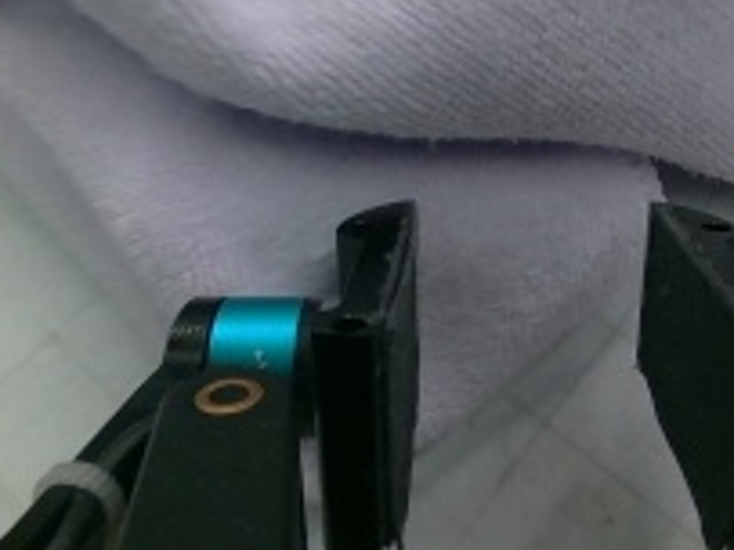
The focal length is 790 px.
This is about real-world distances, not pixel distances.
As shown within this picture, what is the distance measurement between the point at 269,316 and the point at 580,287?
0.04 m

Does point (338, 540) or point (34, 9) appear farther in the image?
point (34, 9)

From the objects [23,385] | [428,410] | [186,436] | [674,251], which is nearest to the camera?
[186,436]

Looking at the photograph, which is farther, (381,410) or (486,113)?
(486,113)

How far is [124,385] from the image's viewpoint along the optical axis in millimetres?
130

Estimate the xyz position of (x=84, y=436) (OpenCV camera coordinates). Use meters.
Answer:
(-0.042, 0.024, 0.126)

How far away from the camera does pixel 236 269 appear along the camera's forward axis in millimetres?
105

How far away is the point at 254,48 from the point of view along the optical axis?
0.11 metres

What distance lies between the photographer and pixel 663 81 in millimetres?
113

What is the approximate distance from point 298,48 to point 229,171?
19 millimetres

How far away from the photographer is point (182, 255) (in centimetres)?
10.4

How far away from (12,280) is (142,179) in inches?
1.86

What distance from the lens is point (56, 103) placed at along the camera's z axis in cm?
12.9

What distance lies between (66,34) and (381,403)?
89mm

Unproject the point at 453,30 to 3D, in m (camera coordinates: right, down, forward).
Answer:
(0.012, -0.034, 0.107)

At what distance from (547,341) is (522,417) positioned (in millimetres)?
17

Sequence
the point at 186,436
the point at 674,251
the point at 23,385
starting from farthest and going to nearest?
the point at 23,385 > the point at 674,251 > the point at 186,436

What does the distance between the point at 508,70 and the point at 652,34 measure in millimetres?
23

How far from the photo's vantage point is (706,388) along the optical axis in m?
0.08

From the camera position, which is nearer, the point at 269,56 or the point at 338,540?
the point at 338,540

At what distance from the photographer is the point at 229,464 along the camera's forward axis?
64mm

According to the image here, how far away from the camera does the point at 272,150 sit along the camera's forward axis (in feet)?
0.36

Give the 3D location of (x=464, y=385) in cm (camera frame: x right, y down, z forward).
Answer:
(1.3, 1.5, 10.5)
